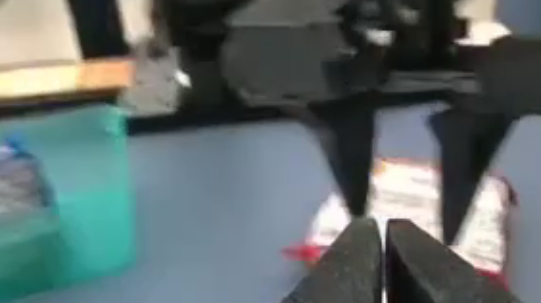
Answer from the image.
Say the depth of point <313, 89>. about 23.0 cm
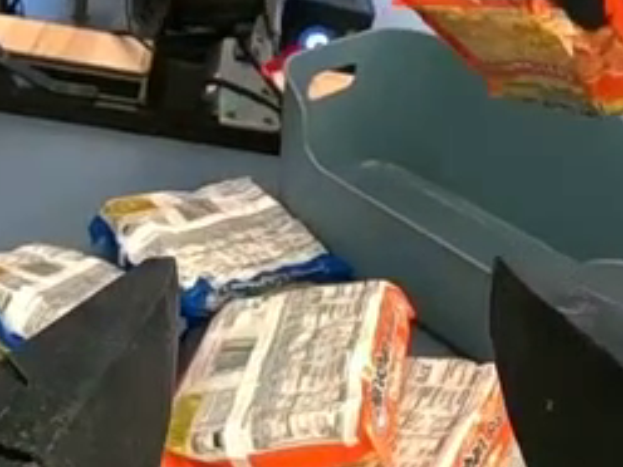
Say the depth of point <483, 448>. about 36.8 cm
